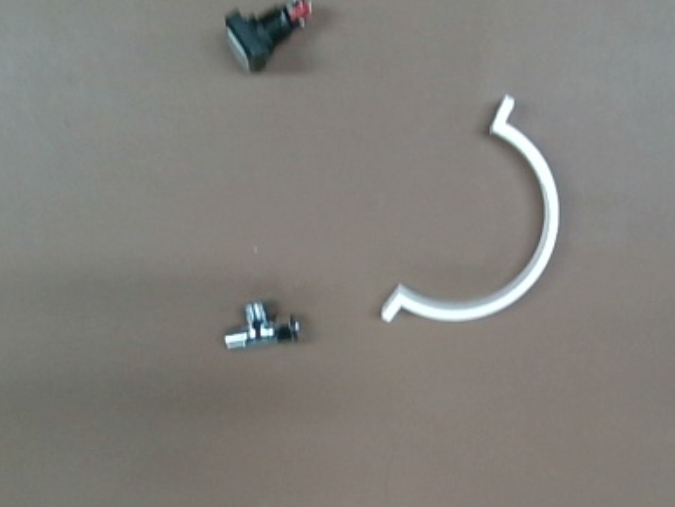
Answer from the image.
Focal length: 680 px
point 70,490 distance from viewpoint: 61.5 centimeters
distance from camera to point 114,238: 57.8 centimeters
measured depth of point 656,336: 54.1 centimeters
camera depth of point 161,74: 55.6 centimeters
